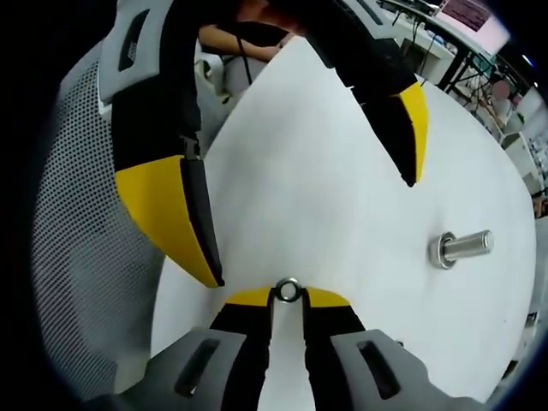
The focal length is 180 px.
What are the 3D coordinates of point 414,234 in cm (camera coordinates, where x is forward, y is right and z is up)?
(13.2, 12.2, -2.2)

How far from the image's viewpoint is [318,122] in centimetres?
16.7

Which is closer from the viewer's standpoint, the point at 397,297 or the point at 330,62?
the point at 330,62

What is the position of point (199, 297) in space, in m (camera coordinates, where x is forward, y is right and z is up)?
(0.121, -0.064, -0.069)

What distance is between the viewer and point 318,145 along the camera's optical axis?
15.8 cm

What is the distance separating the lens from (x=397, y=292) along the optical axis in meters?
0.12

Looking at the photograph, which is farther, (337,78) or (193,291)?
(337,78)

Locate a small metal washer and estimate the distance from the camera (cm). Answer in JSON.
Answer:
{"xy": [288, 290], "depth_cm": 12.1}

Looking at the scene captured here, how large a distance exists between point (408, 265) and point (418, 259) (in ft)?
0.05

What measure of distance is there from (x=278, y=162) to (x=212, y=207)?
6.7 cm

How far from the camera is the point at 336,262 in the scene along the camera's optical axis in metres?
0.13

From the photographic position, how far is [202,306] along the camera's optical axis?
4.68 inches

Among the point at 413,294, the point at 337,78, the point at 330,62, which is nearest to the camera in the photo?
the point at 330,62

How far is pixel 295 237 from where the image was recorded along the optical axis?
13.4 cm

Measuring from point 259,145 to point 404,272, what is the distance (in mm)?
172

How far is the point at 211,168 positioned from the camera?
153 mm

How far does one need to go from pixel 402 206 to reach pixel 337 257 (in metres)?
0.08

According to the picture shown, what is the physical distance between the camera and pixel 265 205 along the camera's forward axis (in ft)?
0.47
